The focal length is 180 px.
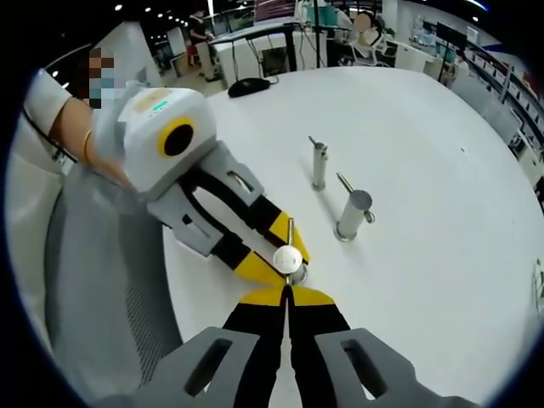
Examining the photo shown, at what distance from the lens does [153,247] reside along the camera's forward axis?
213 millimetres

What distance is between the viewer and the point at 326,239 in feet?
0.598

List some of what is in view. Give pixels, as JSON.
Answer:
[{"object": "grey mesh chair", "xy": [103, 281]}]

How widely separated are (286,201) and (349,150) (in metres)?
0.126

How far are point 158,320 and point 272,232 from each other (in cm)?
20.7

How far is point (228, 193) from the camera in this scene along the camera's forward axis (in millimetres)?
142

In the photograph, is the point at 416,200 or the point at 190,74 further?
the point at 190,74

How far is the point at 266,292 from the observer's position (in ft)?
0.311

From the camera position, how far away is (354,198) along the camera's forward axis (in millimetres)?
130

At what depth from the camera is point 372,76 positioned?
0.417 m

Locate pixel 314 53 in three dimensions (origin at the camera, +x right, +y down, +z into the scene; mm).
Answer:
(349, -1628, 1369)

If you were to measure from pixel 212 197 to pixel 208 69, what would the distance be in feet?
12.120

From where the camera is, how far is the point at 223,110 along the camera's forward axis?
0.353 m

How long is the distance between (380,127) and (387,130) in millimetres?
14

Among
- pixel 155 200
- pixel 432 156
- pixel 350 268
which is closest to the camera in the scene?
pixel 155 200

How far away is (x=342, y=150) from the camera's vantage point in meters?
0.244

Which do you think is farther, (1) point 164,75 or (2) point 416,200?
(1) point 164,75

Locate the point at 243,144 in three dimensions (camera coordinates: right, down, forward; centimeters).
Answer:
(-6.1, -10.3, 27.6)
